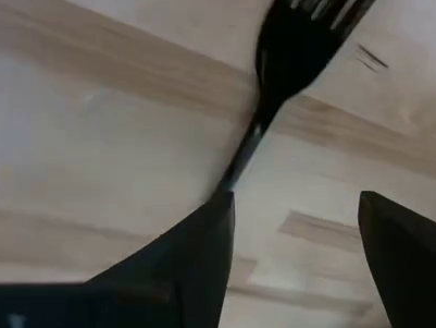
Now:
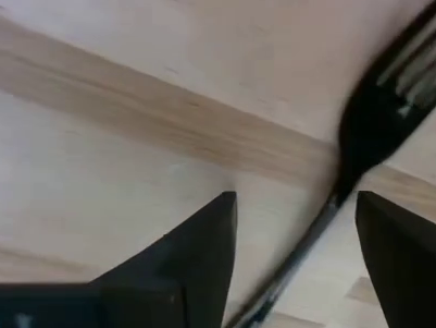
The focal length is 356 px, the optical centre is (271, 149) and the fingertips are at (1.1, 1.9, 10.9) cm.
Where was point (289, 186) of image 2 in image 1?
[209, 116]
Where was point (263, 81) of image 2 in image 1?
[176, 4]
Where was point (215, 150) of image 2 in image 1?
[132, 80]
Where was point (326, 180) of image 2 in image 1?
[246, 109]
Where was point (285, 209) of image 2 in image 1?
[206, 140]
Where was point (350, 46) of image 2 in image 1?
out of view
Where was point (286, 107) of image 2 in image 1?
[203, 33]
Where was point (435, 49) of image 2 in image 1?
out of view
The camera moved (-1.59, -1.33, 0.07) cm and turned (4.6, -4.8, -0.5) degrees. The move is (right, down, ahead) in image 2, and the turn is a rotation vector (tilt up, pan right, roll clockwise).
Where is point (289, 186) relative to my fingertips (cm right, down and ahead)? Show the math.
Same point in image 1: (209, 116)
Lens distortion: small
Corrected for the turn = (209, 116) rotated by (-4.6, 4.8, 0.5) degrees = (240, 144)
Shift in x = 240 - 289 = -49 px
Pixels from centre = 240 - 271 = -31 px
Depth = (focal length * move right - pixels from centre * move ahead) / shift = (356 * (-1.59) - (-31) * 0.07) / (-49) = (-566.04 - (-2.17)) / (-49) = -563.87 / (-49) = 11.5 cm
Right of the camera = (x - centre x) * depth / focal length = (289 - 271) * 11.5 / 356 = 0.6 cm
Down from the camera = (y - centre y) * depth / focal length = (186 - 149) * 11.5 / 356 = 1.2 cm
From the fingertips = (right, down, depth) - fingertips = (0.6, 1.2, 11.5) - (1.1, 1.9, 10.9) = (-0.5, -0.7, 0.6) cm
Between the fingers? maybe
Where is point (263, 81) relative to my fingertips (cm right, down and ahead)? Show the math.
Same point in image 1: (176, 4)
Lens distortion: small
Corrected for the turn = (176, 4) rotated by (-4.6, 4.8, 0.5) degrees = (211, 38)
Shift in x = 211 - 263 = -52 px
Pixels from centre = 211 - 271 = -60 px
Depth = (focal length * move right - pixels from centre * move ahead) / shift = (356 * (-1.59) - (-60) * 0.07) / (-52) = (-566.04 - (-4.2)) / (-52) = -561.84 / (-52) = 10.8 cm
Right of the camera = (x - centre x) * depth / focal length = (263 - 271) * 10.8 / 356 = -0.2 cm
Down from the camera = (y - centre y) * depth / focal length = (81 - 149) * 10.8 / 356 = -2.1 cm
From the fingertips = (right, down, depth) - fingertips = (-0.2, -2.1, 10.8) - (1.1, 1.9, 10.9) = (-1.3, -4.0, -0.1) cm
Between the fingers? no
